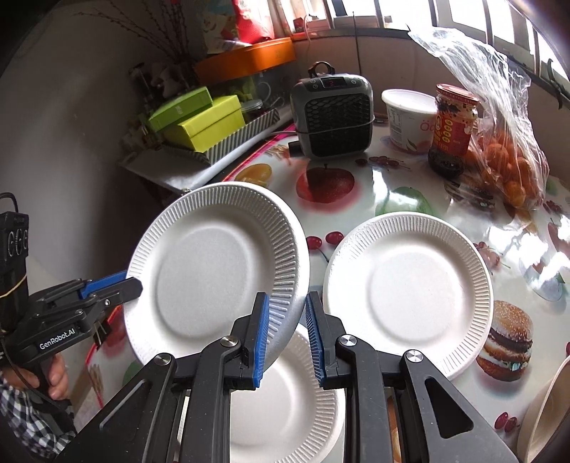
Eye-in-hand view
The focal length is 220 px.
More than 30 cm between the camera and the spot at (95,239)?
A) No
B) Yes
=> B) Yes
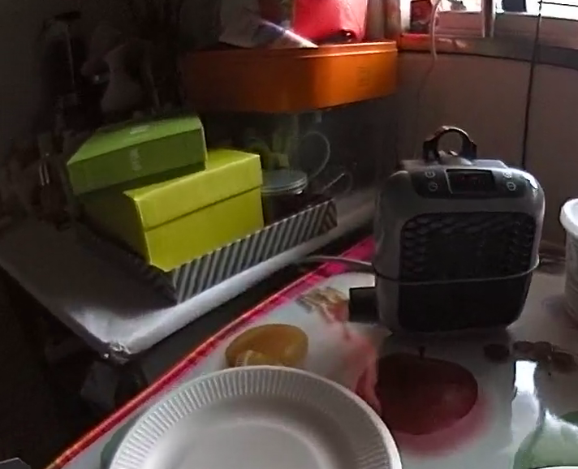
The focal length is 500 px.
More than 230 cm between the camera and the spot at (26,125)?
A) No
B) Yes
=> A) No
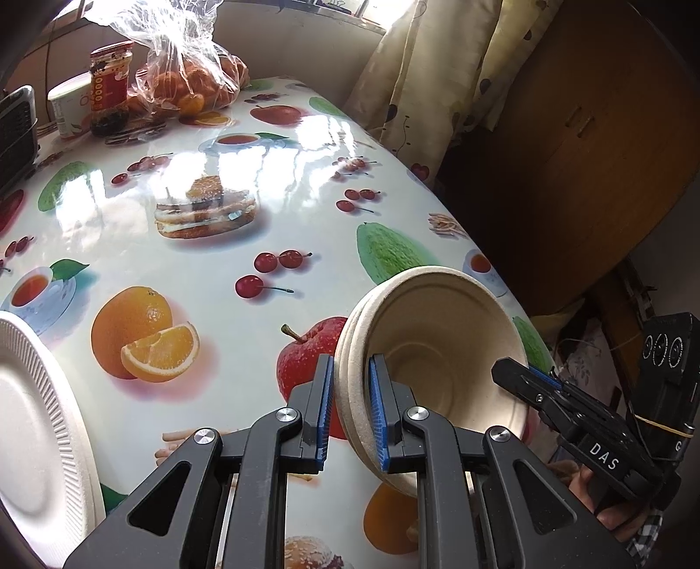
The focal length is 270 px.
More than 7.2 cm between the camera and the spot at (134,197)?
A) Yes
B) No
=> A) Yes
